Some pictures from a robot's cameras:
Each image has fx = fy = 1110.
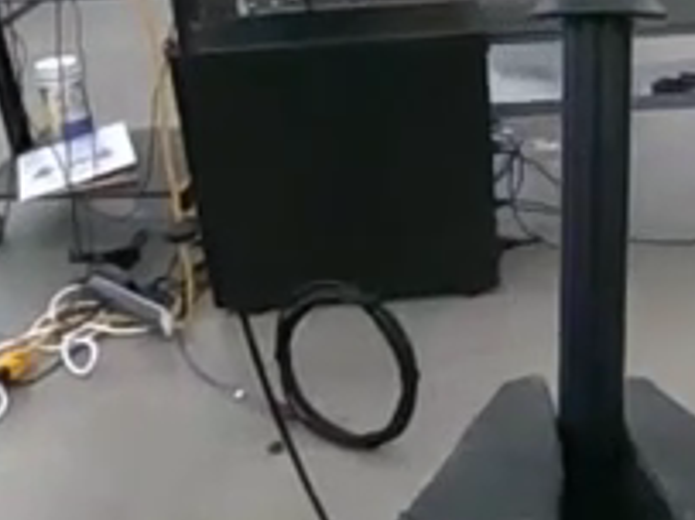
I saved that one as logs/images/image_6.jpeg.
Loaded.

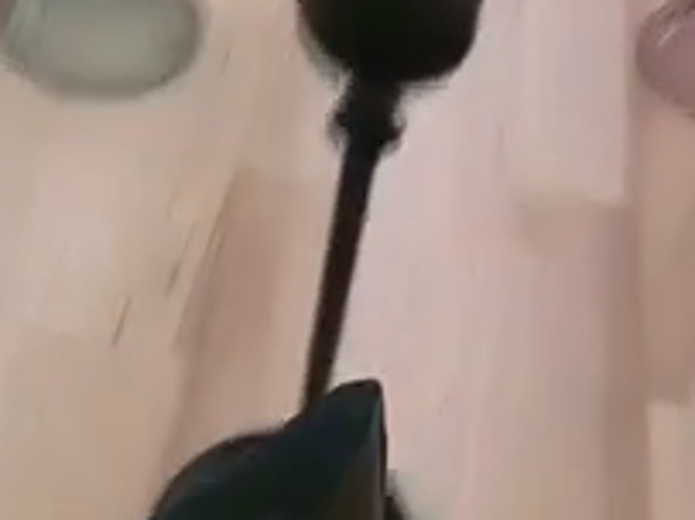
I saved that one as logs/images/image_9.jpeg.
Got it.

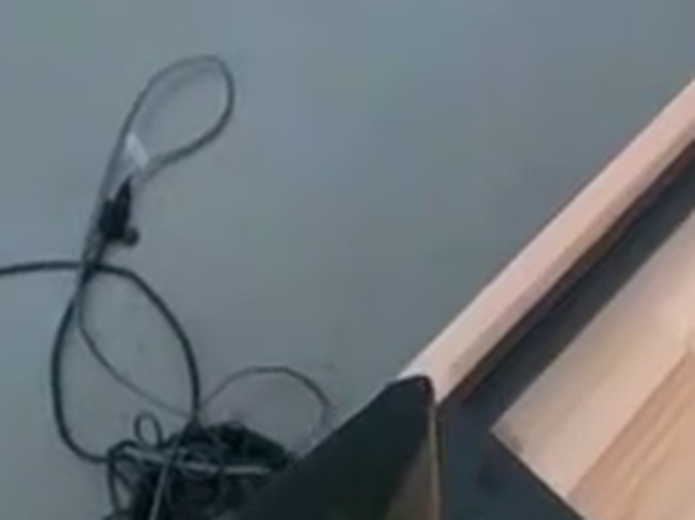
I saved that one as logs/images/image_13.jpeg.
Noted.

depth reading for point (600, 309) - 0.46 m.
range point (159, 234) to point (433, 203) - 0.34 m.
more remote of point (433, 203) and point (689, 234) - Point (433, 203).
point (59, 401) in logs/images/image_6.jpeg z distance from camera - 2.14 m.
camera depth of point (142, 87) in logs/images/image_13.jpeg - 1.49 m.
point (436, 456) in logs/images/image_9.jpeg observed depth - 0.32 m.
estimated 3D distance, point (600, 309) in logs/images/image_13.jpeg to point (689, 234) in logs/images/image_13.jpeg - 0.05 m.
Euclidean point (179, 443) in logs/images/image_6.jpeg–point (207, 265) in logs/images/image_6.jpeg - 0.40 m.
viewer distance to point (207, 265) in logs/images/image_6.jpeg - 2.24 m.
